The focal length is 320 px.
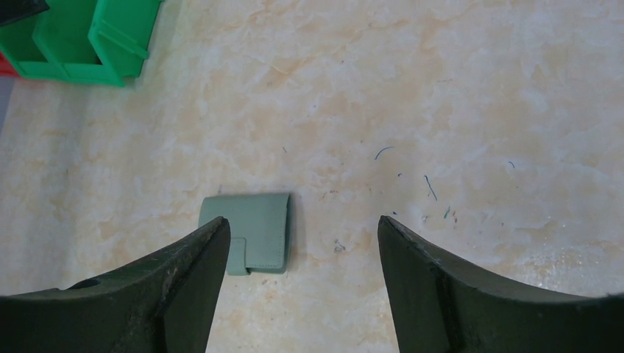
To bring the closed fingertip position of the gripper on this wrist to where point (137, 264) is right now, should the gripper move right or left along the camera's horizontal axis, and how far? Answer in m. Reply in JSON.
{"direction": "left", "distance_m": 0.046}

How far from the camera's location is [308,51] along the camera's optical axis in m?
0.35

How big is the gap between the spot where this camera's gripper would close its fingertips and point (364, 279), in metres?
0.17

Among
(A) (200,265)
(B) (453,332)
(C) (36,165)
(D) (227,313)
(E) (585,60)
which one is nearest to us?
(B) (453,332)

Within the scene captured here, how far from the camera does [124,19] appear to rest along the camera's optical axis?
40.9 centimetres

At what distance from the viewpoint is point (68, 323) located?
50 millimetres

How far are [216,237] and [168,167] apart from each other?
312 mm

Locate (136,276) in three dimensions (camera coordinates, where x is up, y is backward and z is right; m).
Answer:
(-0.024, -0.078, -0.044)

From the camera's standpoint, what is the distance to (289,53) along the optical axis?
36.1cm

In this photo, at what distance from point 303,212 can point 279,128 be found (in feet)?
0.32

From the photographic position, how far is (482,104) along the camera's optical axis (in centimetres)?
27.6

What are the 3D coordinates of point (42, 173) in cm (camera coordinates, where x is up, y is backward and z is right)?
(0.9, -50.2, -43.1)

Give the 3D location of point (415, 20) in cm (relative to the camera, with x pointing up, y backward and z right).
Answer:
(15.6, -31.1, 10.2)

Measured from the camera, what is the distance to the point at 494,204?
26.0cm

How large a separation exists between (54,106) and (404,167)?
0.57 meters

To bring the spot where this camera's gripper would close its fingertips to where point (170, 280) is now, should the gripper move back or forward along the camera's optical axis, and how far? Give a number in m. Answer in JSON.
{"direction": "back", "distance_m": 0.064}

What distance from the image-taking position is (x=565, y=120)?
25.1cm

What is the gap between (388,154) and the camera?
11.80 inches

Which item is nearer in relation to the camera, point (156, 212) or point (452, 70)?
point (452, 70)

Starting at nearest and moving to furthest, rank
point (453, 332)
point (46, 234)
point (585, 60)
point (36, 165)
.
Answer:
point (453, 332) → point (585, 60) → point (46, 234) → point (36, 165)

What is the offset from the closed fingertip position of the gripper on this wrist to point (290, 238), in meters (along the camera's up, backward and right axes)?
(-0.040, -0.173, -0.018)

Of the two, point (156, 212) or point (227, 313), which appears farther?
point (156, 212)

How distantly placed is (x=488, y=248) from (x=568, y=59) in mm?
168

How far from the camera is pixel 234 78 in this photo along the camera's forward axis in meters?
0.39

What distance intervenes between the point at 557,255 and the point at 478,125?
11.8 centimetres

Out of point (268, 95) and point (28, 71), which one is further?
point (28, 71)

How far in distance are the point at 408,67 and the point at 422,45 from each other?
0.03m
